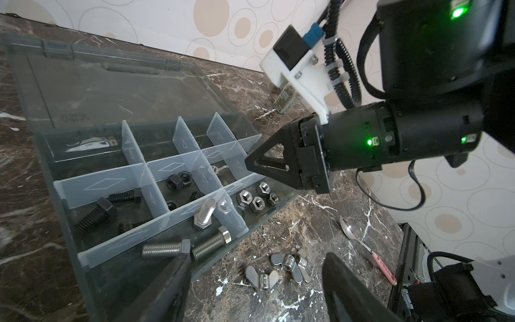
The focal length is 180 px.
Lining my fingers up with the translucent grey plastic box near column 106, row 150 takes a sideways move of 7.7 in left.
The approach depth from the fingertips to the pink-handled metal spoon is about 9.7 in.
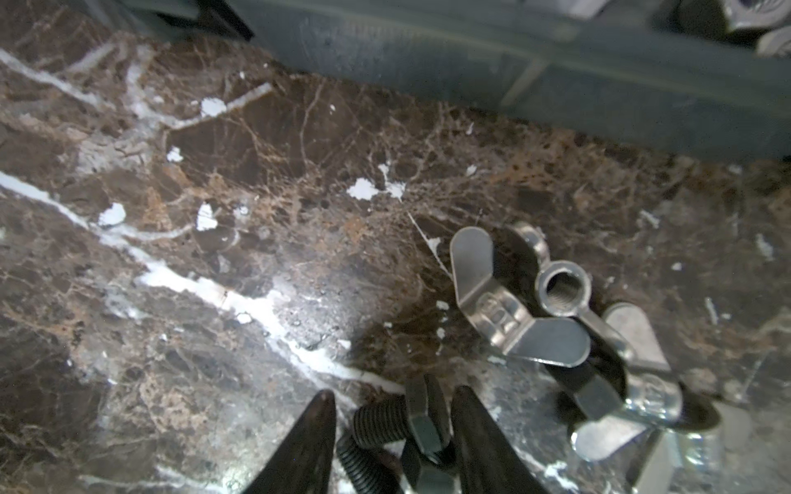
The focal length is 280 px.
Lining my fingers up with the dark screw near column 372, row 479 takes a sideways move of 0.3 in left.
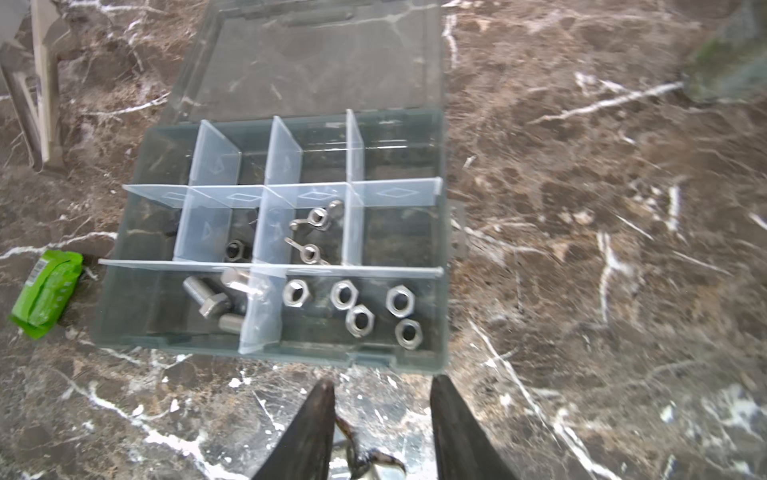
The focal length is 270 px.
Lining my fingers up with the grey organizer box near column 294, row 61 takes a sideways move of 4.1 in left.
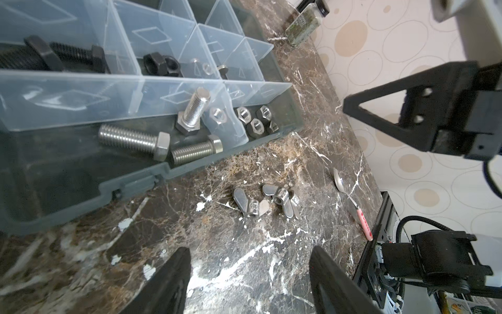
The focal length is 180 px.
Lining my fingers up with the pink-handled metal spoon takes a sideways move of 7.9 in right.
